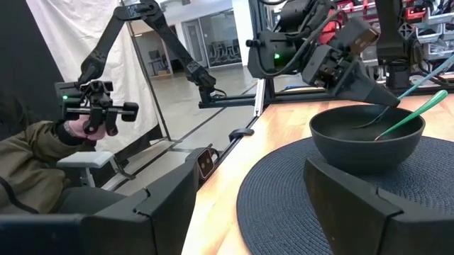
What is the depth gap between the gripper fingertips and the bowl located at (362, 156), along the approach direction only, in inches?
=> Looks like 6.8 in.
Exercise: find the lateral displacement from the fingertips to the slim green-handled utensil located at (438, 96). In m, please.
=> Should be 0.278 m to the right.
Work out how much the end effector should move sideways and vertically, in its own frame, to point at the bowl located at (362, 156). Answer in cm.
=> It's 16.6 cm to the right and 8.3 cm down in the gripper's frame.
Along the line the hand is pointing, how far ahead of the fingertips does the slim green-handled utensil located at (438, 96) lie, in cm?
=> Estimated 21.2 cm.
